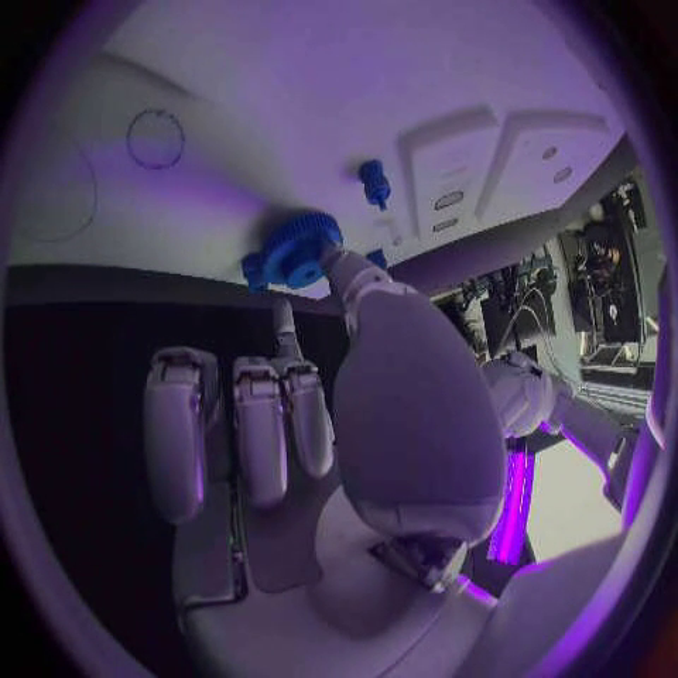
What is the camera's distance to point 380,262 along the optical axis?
0.187m

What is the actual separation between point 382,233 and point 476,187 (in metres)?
0.087

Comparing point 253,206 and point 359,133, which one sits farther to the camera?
point 253,206

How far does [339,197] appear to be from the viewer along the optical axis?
0.106 m

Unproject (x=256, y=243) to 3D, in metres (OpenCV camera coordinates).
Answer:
(-0.056, -0.055, 0.123)

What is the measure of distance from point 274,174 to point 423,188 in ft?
0.293

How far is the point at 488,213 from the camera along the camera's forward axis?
142 mm

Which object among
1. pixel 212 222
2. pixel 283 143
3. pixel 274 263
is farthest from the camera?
pixel 274 263

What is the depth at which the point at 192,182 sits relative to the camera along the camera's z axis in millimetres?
61

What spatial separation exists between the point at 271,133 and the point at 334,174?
0.131ft

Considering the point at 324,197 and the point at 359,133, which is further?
the point at 324,197

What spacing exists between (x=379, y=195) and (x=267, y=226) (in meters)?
0.071

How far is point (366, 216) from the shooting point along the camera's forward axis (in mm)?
132

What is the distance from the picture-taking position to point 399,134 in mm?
69

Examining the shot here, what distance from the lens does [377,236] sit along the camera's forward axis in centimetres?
16.4

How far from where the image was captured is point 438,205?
118 mm

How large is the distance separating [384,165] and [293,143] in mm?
52

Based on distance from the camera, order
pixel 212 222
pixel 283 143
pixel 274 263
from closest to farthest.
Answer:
pixel 283 143, pixel 212 222, pixel 274 263

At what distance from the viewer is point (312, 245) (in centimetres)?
11.7

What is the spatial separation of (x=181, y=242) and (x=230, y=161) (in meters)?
0.058

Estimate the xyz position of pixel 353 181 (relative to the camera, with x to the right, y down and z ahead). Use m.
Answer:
(0.011, -0.073, 0.096)

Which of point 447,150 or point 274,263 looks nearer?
point 447,150

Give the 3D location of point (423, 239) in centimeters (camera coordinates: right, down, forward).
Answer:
(9.3, -8.3, 17.7)
